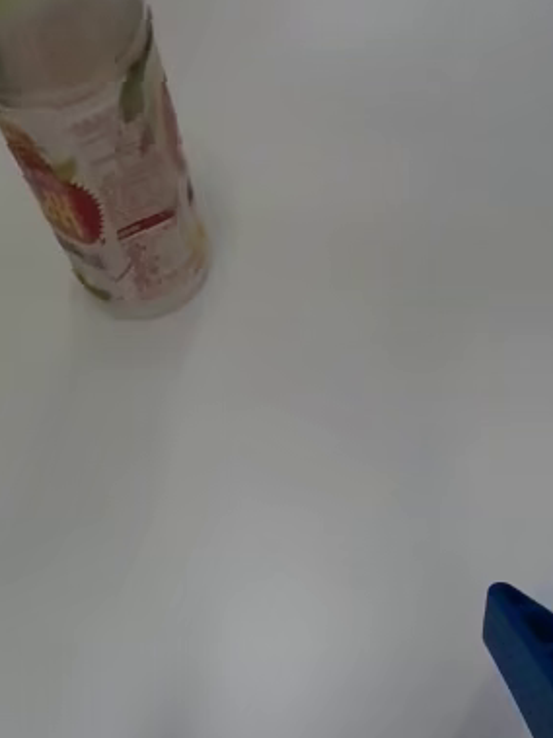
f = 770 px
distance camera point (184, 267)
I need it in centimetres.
36.0 centimetres.
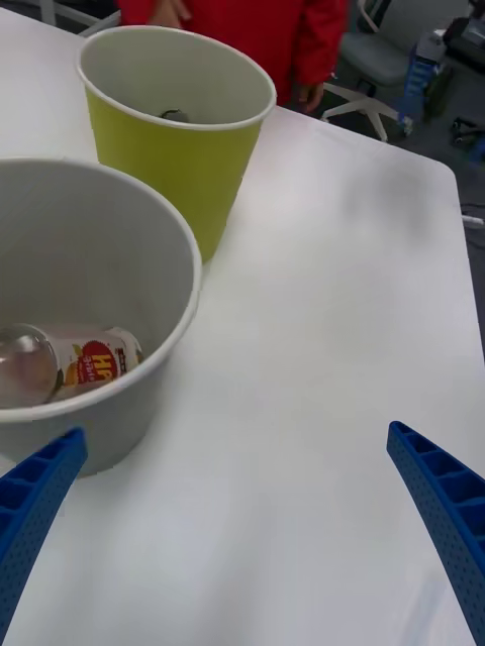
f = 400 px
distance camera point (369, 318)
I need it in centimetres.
58.0 centimetres.
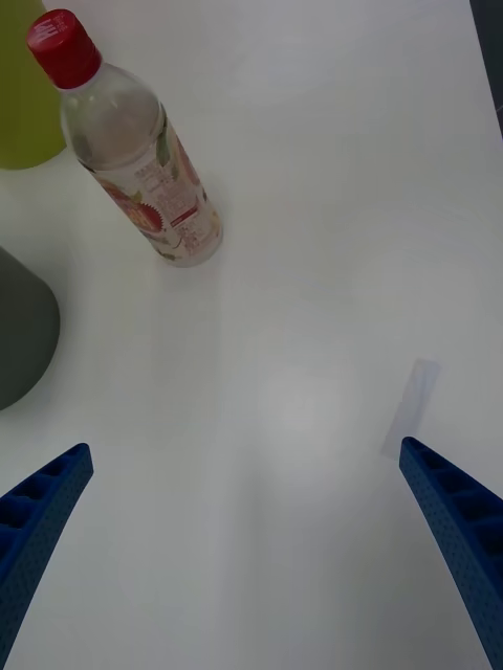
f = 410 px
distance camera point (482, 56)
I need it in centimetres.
39.4 centimetres.
